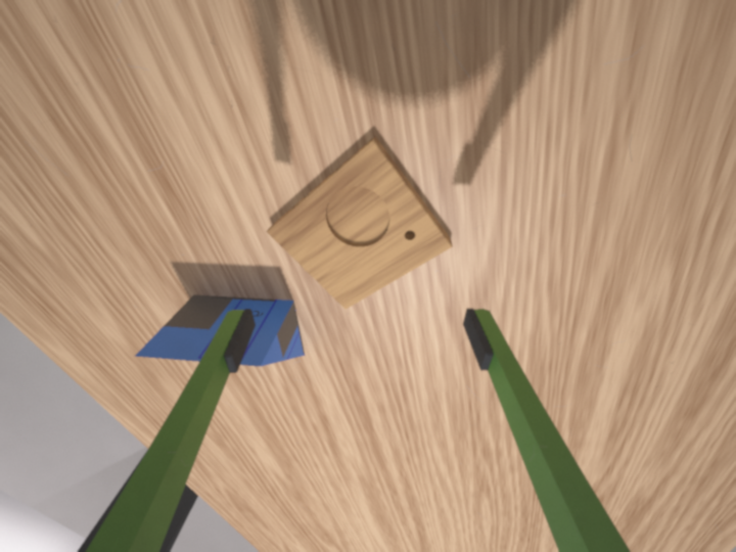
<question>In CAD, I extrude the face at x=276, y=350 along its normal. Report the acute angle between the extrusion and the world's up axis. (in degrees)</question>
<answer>90</answer>
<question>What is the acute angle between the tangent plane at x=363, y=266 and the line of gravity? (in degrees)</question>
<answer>90</answer>
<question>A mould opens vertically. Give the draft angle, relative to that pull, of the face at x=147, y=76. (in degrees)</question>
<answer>90</answer>
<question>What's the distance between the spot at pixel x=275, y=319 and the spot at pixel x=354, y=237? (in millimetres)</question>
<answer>69</answer>
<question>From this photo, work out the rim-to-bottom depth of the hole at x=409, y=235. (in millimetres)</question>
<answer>6</answer>
